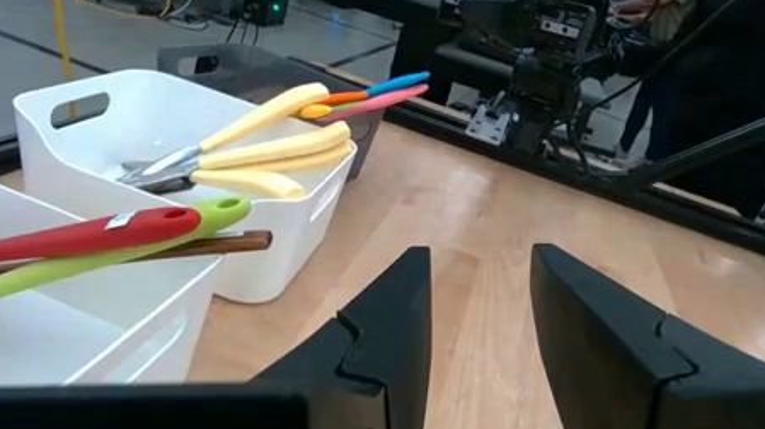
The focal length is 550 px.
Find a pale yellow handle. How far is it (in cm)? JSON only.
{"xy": [312, 92], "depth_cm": 43.8}
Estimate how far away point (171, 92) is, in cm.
44.1
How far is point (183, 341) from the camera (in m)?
0.25
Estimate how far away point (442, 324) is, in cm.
38.1
